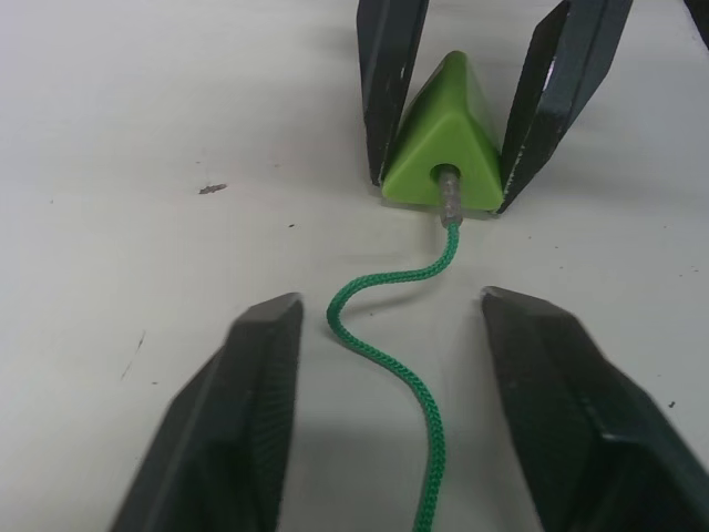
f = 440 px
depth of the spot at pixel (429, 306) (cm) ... 9.7
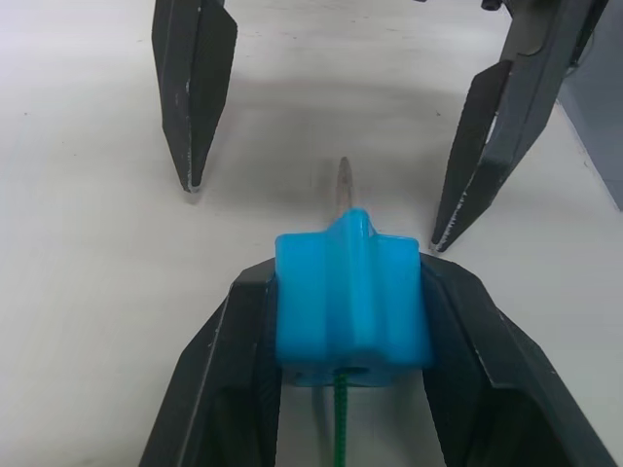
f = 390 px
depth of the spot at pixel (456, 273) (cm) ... 7.6
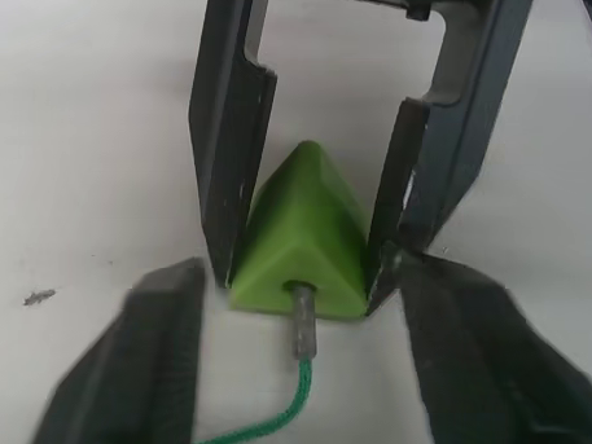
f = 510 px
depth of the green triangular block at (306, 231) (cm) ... 10.0
